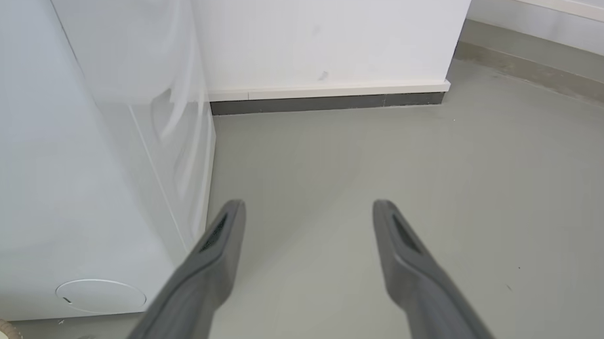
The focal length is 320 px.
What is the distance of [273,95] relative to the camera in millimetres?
914

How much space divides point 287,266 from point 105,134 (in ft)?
1.303

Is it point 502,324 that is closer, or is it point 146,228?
point 146,228

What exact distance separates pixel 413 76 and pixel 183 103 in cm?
66.4

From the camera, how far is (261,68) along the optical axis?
871 millimetres

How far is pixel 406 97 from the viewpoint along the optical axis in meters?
0.970

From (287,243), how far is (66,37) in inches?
18.88

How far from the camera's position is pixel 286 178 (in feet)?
2.463

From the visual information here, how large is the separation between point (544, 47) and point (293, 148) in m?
1.081

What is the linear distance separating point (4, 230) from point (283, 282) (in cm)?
38.5

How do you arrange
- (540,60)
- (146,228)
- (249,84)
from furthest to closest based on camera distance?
(540,60)
(249,84)
(146,228)

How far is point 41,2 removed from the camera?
198mm

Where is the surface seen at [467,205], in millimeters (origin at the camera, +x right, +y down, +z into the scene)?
(358, 78, 690)

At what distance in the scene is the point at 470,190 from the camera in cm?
72.4

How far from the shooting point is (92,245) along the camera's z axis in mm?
354

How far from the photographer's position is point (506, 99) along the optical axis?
102.9 cm

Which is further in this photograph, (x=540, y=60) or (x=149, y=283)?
(x=540, y=60)

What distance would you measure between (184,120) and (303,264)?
324 millimetres

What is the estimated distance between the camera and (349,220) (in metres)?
0.660

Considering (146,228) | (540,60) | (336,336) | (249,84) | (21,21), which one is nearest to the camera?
(21,21)

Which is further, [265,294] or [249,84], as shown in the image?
[249,84]

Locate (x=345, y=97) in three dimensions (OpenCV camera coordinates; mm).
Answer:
(126, -209, 944)

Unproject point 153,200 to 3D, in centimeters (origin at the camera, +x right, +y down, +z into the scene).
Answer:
(-16.4, 3.4, 35.3)
